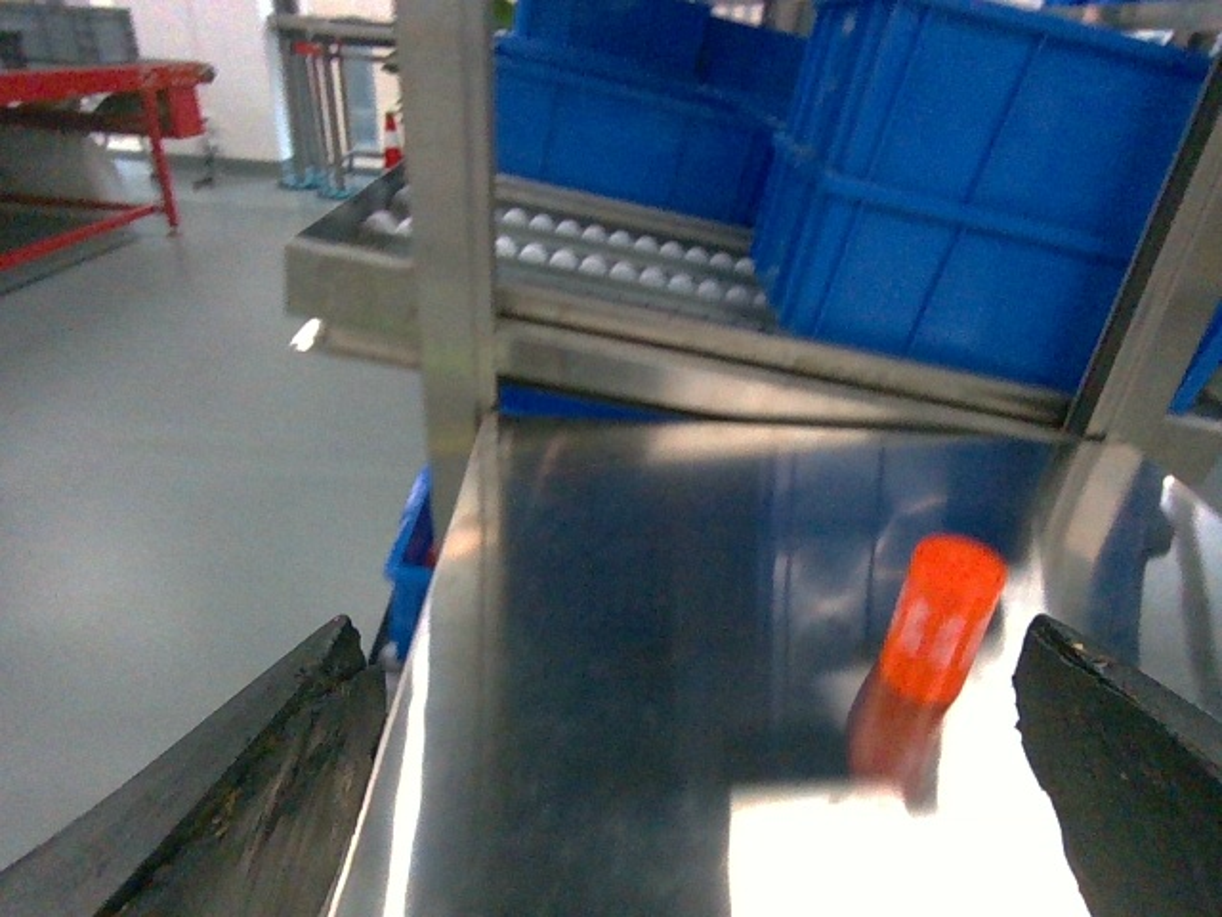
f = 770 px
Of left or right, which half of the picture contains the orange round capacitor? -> right
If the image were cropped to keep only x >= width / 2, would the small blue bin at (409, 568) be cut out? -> yes
